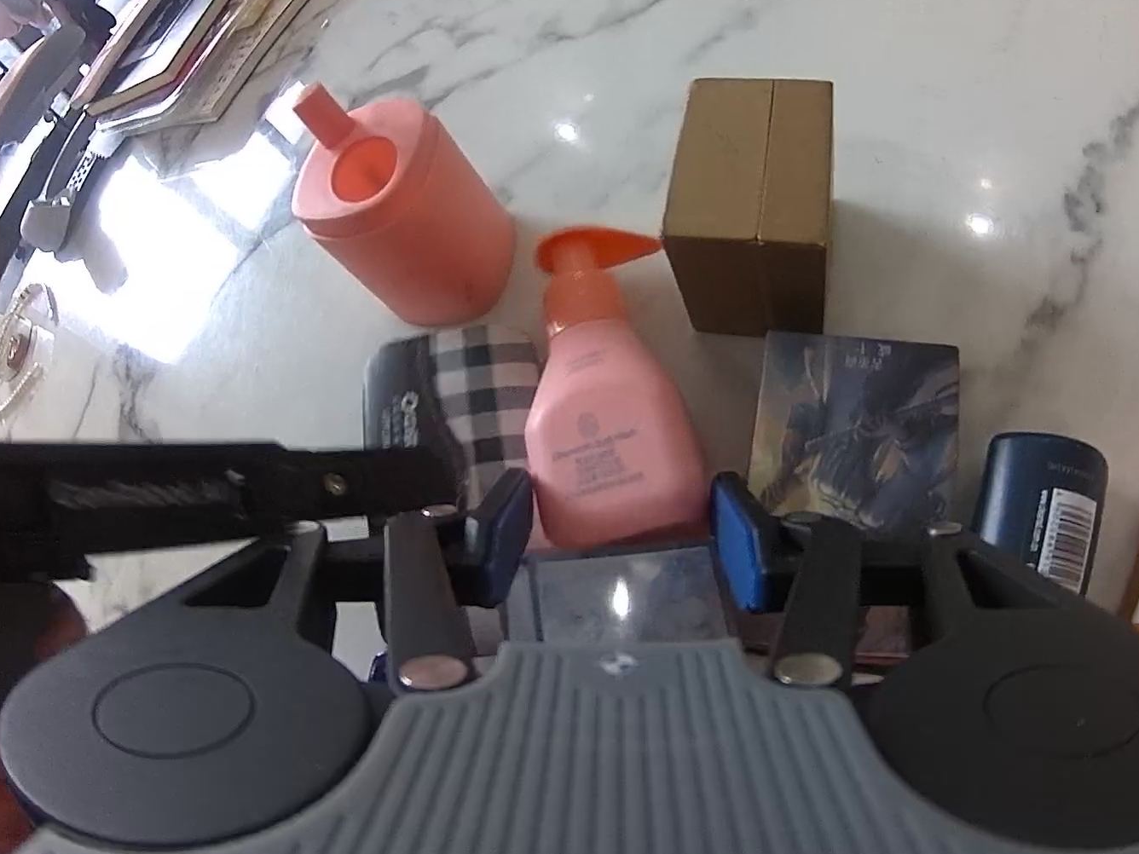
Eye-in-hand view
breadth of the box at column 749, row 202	0.042 meters
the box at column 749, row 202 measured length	0.078 meters
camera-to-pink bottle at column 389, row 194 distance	0.178 meters
